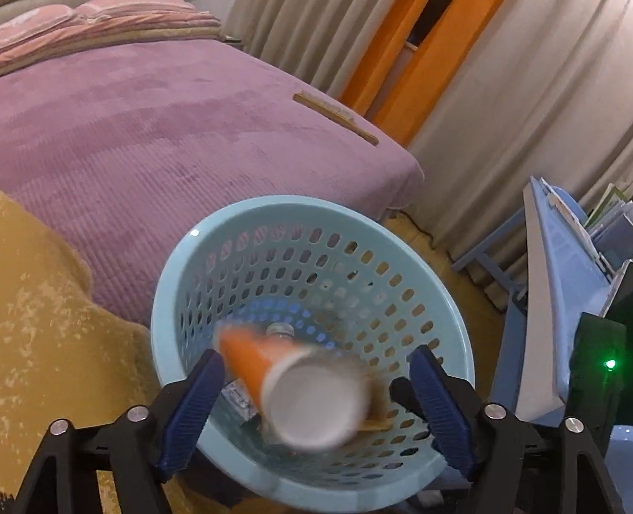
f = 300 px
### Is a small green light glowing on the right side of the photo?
Yes, it is.

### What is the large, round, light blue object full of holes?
A plastic basket

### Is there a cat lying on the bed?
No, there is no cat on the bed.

### Is the purple cover located at <147, 113> nearer to the point the photo was taken from than the light blue perforated basket located at <182, 293>? Return a boolean.
False

### distance from camera to the point at <200, 37>? No need to be exact.
1260 mm

### Along the viewing direction, how far away is the point at <224, 264>? No need to be exact.
260 mm

